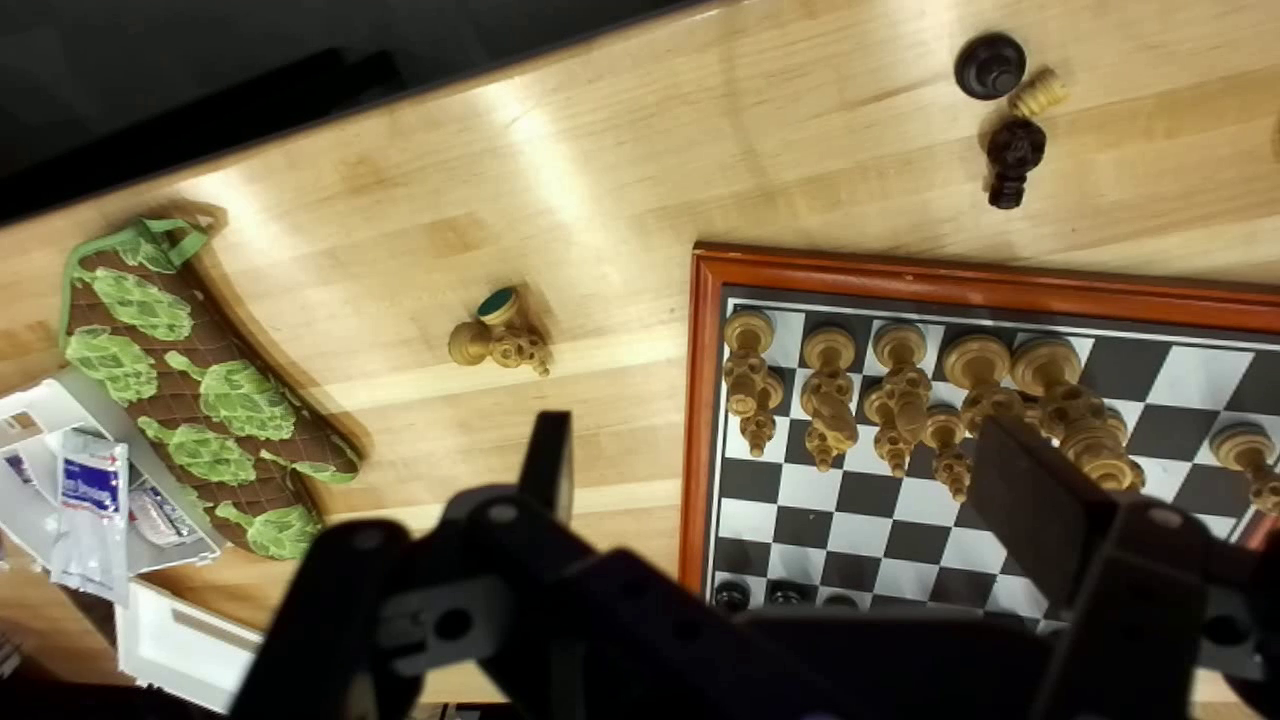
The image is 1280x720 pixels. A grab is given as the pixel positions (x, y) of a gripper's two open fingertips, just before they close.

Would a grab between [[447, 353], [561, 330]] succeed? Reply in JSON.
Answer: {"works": true}

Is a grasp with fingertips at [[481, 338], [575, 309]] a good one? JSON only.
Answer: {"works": false, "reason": "finger_hits_object"}

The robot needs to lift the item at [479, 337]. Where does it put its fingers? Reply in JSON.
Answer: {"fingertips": [[448, 309], [562, 378]]}

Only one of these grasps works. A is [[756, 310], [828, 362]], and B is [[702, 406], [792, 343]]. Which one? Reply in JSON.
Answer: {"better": "B", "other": "misses"}

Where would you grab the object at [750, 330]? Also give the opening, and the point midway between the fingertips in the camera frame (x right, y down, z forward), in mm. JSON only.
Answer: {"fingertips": [[708, 361], [786, 372]], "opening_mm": 44, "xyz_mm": [59, 3, 409]}

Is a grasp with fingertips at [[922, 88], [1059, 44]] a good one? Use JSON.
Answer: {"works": true}

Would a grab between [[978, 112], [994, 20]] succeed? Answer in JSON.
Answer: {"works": true}

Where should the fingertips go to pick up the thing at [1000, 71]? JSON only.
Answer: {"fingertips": [[941, 105], [1038, 25]]}

